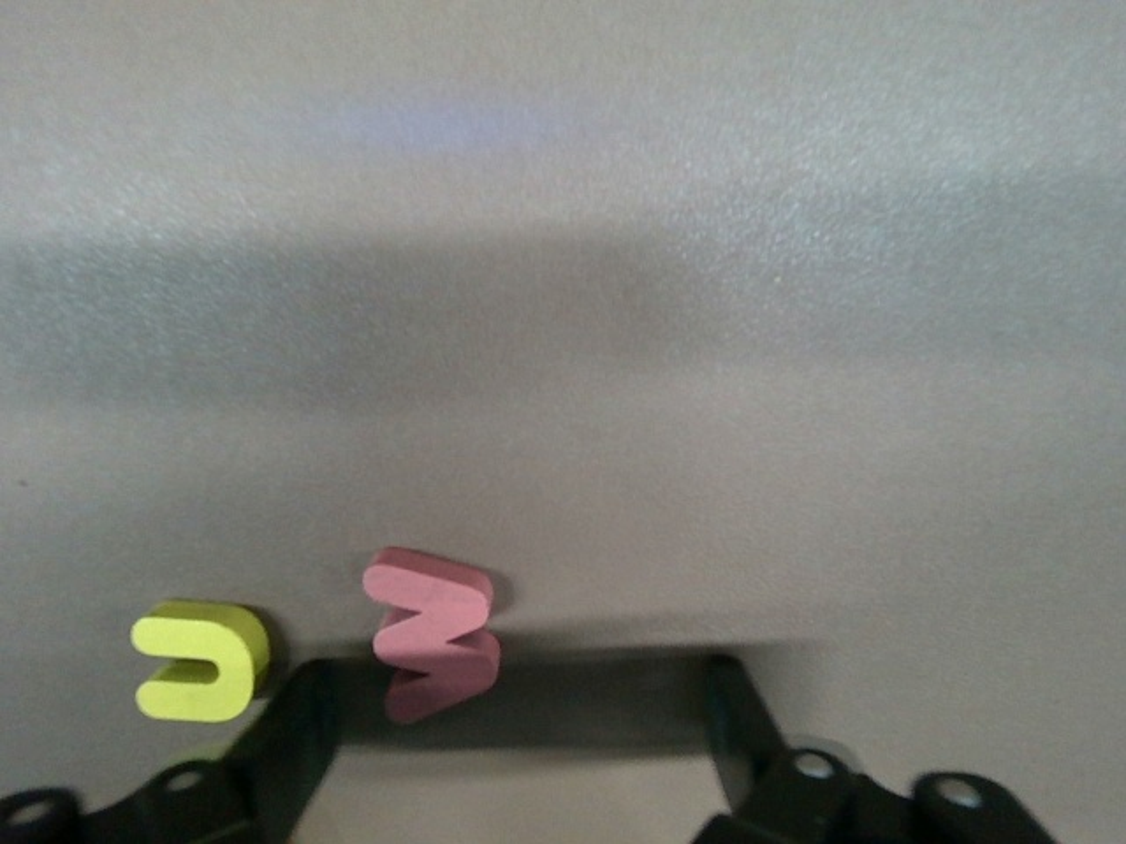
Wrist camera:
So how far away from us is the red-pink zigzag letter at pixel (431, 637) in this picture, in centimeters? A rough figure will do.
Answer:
Maybe 14 cm.
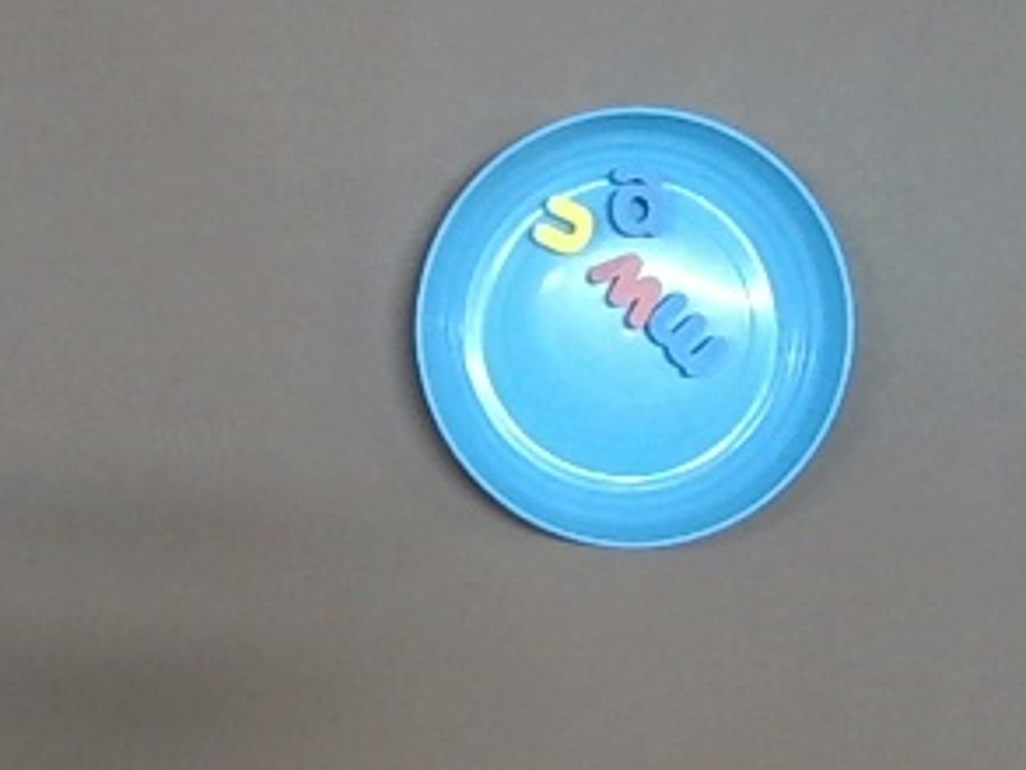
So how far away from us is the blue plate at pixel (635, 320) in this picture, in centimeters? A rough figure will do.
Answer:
Maybe 63 cm.
